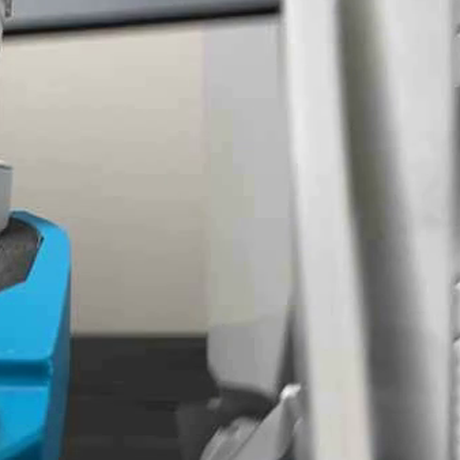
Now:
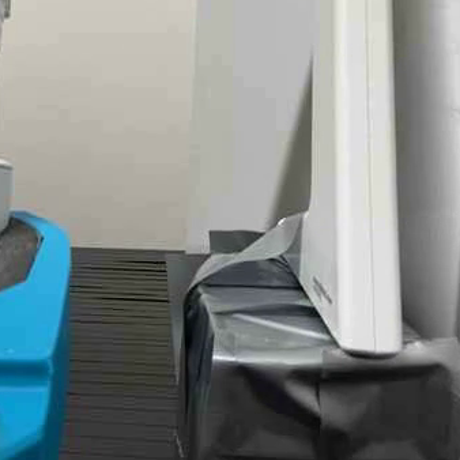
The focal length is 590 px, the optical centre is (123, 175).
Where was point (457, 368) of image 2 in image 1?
out of view
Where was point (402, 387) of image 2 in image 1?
out of view
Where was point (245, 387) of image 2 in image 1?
out of view
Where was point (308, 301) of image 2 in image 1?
out of view
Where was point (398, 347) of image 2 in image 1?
out of view
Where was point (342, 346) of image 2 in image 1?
out of view
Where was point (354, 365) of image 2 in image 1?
out of view
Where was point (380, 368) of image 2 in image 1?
out of view
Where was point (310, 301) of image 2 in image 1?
out of view
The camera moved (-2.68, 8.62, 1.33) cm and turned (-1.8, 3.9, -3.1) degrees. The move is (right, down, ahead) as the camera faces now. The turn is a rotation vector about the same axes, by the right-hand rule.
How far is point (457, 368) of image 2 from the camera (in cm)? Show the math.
In image 1: out of view, so can't triangulate
Estimated depth ≈ 20.3 cm
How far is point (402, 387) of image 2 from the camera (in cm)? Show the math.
In image 1: out of view, so can't triangulate
Estimated depth ≈ 20.3 cm
